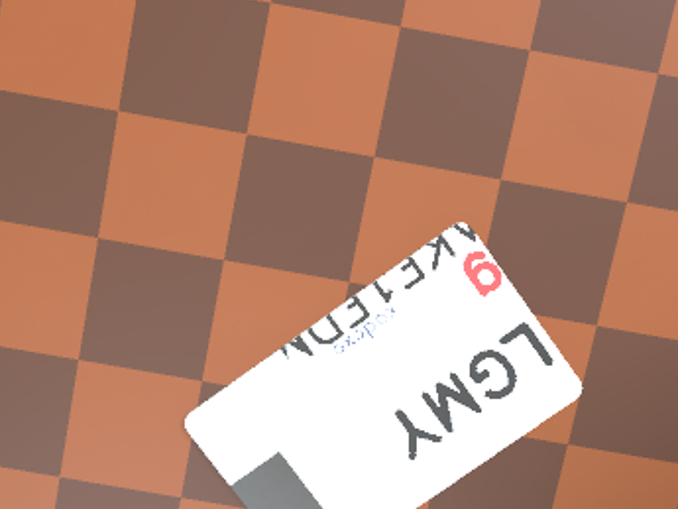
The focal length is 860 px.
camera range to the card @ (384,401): 9 in
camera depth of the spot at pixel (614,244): 9 in
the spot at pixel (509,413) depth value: 9 in
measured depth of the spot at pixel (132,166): 8 in
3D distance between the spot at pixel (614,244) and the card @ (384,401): 3 in
